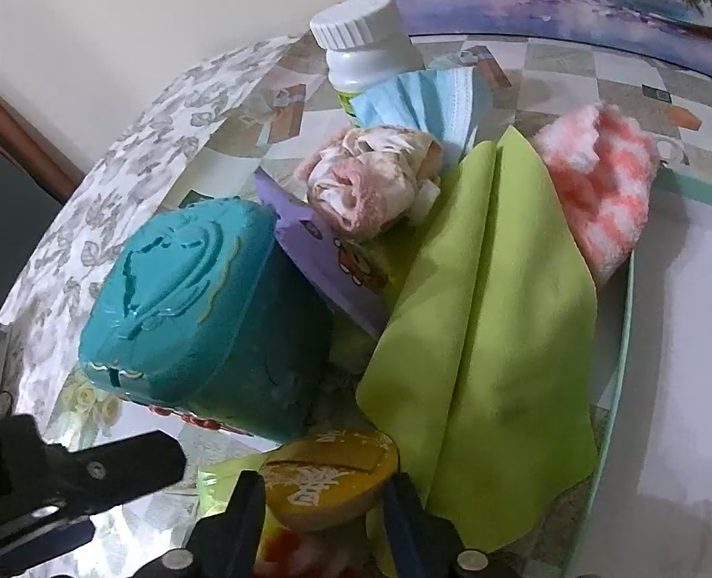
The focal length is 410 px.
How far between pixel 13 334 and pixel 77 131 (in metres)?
0.90

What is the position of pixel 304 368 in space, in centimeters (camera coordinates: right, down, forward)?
(-2.1, 3.3, 16.6)

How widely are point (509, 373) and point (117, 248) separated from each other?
1.140 feet

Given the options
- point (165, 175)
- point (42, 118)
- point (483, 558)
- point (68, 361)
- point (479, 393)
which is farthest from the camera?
point (42, 118)

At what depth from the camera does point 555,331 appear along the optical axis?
126 mm

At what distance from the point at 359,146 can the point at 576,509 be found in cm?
18.1

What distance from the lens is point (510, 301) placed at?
13.0cm

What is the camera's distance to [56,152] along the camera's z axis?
42.78 inches

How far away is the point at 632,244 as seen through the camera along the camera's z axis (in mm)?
141

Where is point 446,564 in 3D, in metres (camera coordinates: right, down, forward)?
(0.020, 0.055, 0.069)

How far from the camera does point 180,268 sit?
13.0cm

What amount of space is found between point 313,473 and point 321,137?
0.858ft

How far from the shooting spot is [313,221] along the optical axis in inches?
5.23

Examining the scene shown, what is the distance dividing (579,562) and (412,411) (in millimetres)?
89

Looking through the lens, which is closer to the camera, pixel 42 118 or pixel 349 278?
pixel 349 278

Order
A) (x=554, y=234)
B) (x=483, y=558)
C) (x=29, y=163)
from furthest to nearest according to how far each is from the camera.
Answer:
1. (x=29, y=163)
2. (x=554, y=234)
3. (x=483, y=558)

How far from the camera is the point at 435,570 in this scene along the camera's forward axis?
67 mm

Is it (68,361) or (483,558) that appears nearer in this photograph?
(483,558)

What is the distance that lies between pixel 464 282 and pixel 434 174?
0.06 metres

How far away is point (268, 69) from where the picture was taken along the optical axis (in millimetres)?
448

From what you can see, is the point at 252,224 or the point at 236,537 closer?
the point at 236,537

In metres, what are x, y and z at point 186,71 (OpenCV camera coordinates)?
(-0.272, -0.390, 0.596)

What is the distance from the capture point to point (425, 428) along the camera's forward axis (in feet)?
0.40
